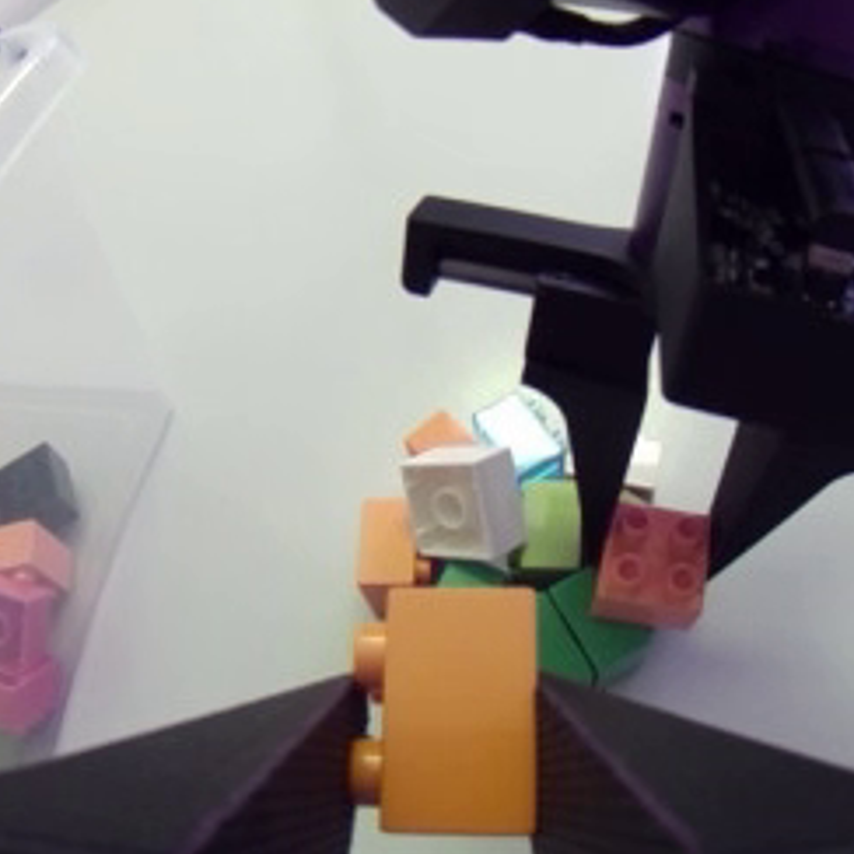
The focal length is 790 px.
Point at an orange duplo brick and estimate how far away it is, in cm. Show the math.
Location: (453, 764)
Edge pixels: (442, 589), (442, 831)
Apparent size = 831 - 589 = 242 px
Physical size ≈ 3.1 cm
Depth = focal length × physical size / apparent size = 790 × 3.1 / 242 = 10.1 cm
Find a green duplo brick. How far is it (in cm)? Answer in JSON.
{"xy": [617, 642], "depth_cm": 23.4}
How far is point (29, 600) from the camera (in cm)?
25.0
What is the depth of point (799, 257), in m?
0.122
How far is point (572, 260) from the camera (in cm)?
18.3
